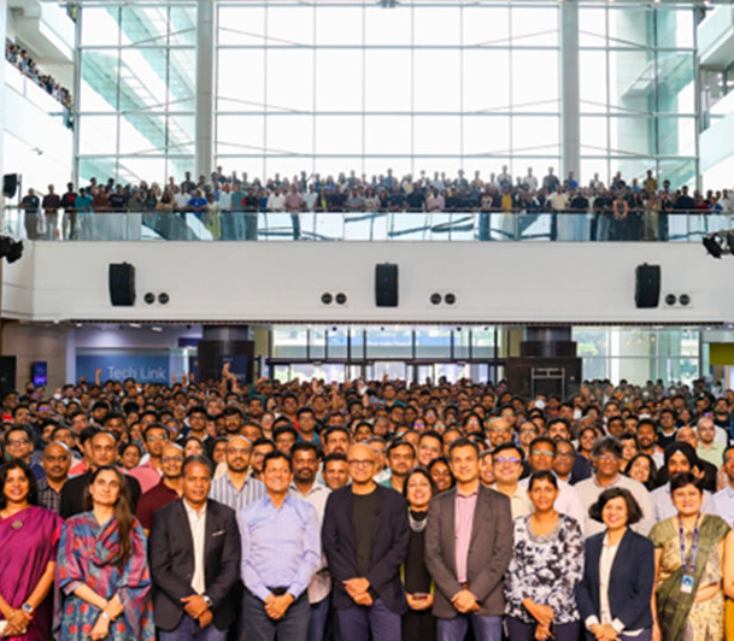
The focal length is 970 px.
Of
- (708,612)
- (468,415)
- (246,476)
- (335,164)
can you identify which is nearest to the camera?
(708,612)

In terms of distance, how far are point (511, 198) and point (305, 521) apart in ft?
57.6

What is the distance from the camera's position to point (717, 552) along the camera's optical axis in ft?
17.4

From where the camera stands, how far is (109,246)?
73.8 ft

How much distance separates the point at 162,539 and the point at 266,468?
0.71m

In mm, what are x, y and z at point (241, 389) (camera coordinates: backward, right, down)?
(-18786, -2404, 1327)

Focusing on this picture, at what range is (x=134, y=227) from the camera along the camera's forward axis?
2246cm

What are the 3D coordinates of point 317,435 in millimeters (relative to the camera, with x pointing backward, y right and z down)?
(-11293, -569, 1326)

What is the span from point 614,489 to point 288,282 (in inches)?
693

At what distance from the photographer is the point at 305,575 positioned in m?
5.70

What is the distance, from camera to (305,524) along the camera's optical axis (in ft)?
19.0

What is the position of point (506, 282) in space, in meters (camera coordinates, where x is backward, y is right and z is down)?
(-22.34, 3.23, -0.88)

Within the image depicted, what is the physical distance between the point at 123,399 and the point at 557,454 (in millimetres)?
10183

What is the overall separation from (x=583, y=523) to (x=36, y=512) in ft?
11.8

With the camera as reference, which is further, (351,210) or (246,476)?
(351,210)

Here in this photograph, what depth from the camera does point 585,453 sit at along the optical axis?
962 centimetres

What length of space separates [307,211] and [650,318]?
8.28m

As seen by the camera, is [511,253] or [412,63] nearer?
[511,253]

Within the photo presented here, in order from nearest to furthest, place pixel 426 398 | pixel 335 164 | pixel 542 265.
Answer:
pixel 426 398 < pixel 542 265 < pixel 335 164

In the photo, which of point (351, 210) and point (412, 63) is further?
point (412, 63)

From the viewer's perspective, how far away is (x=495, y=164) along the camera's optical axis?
102 ft

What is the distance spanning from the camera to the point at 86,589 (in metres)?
5.23

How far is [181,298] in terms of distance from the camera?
22.4m
